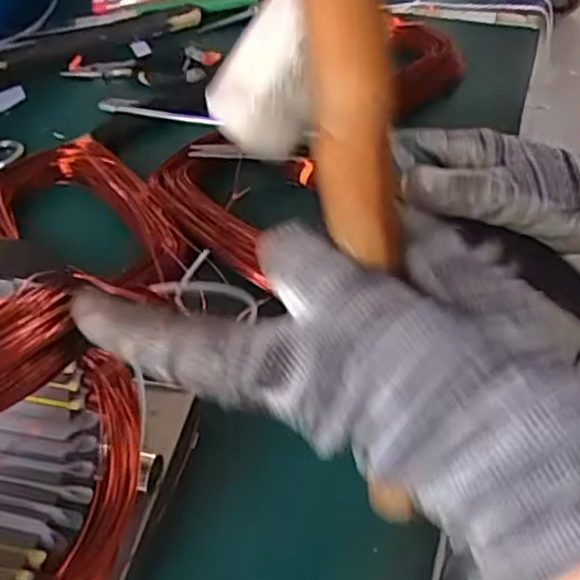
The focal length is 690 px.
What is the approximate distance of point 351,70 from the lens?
172 millimetres

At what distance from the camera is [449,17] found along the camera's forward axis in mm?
637

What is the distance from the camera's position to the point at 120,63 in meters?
0.613

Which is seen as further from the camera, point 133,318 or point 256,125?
point 256,125

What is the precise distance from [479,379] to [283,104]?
0.532 ft

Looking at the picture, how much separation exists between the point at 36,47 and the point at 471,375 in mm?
582

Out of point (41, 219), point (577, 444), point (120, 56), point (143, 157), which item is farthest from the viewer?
point (120, 56)

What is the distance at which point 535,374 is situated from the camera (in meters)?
0.196

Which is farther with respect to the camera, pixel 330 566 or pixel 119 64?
pixel 119 64

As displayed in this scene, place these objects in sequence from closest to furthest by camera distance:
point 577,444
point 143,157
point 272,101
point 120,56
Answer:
1. point 577,444
2. point 272,101
3. point 143,157
4. point 120,56

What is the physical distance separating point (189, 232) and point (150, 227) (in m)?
0.028

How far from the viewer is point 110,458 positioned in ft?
0.897

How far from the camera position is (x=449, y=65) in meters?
0.574

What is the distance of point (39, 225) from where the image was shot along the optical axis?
49.8 cm

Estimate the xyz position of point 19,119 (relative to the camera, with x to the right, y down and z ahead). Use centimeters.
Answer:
(-22.5, -14.1, 58.4)

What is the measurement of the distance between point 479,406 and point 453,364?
0.044ft

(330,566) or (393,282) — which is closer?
(393,282)

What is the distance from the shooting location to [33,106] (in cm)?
59.1

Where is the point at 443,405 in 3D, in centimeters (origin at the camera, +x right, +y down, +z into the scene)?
(4.3, 3.3, 19.4)

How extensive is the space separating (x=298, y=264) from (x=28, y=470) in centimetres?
15.6

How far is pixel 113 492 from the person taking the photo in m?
0.273

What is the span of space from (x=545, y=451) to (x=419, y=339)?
0.151 ft

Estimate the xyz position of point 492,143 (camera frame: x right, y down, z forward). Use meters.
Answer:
(0.103, -0.074, 0.351)
